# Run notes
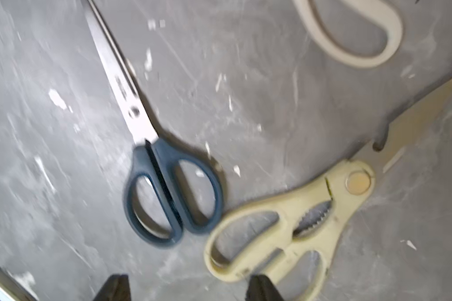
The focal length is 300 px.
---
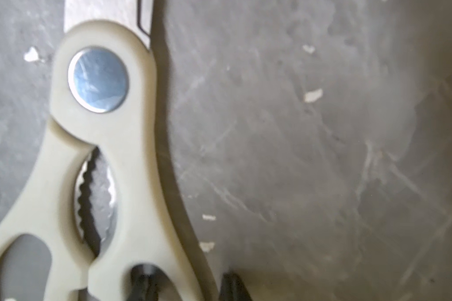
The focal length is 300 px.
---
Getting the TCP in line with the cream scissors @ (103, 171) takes two centimetres left and three centimetres up.
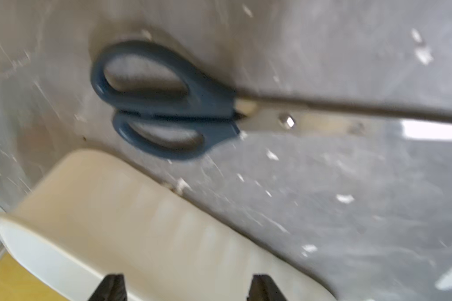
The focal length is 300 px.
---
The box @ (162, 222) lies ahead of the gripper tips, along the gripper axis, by seven centimetres.
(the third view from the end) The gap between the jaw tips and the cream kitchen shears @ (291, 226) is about thirteen centimetres.
